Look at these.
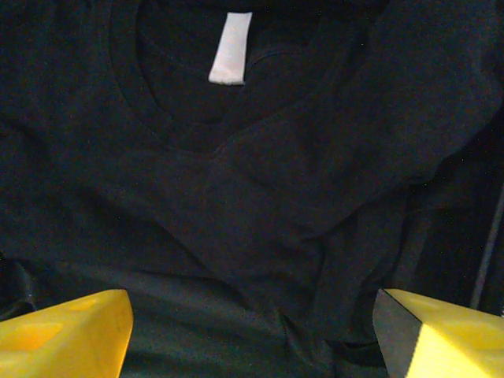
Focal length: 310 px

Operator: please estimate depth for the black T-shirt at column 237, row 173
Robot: About 7.1 in from the camera.
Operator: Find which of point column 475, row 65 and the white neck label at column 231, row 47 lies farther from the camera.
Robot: The white neck label at column 231, row 47.
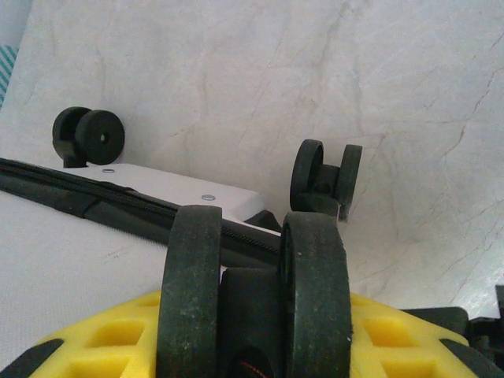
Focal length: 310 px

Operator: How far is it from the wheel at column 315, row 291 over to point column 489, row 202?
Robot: Roughly 9.2 in.
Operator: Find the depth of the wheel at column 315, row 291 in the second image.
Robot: About 2.6 in.
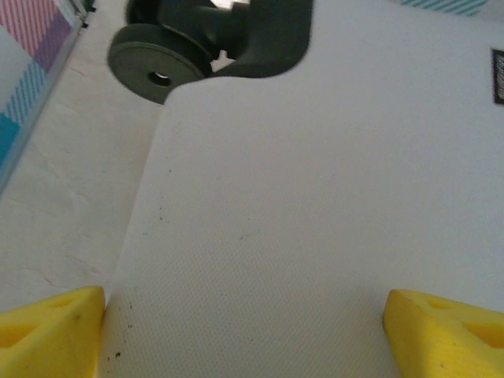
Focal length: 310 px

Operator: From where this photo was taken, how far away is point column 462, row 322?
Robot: That's 2.7 in.
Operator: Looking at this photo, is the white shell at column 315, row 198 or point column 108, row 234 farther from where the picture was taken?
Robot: I think point column 108, row 234.
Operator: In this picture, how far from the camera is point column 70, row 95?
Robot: It's 14.7 in away.
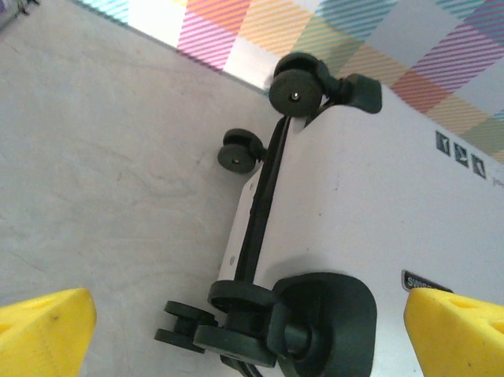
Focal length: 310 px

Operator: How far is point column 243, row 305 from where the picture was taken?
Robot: Estimated at 8.0 in.
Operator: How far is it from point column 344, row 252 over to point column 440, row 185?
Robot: My estimate is 5.8 in.
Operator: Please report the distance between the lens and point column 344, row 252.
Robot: It's roughly 8.6 in from the lens.
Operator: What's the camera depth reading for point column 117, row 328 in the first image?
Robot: Approximately 3.4 in.
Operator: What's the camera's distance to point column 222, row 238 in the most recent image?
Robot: About 17.0 in.
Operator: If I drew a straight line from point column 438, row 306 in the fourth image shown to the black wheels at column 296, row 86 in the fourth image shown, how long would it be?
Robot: 10.9 in
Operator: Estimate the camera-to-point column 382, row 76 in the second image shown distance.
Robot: I'd estimate 9.6 in.
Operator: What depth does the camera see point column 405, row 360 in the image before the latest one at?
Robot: Approximately 3.3 in.
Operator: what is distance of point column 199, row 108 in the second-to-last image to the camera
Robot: The depth is 4.6 in.
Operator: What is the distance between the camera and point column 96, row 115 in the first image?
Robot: Point column 96, row 115 in the first image sits about 9.2 in away.
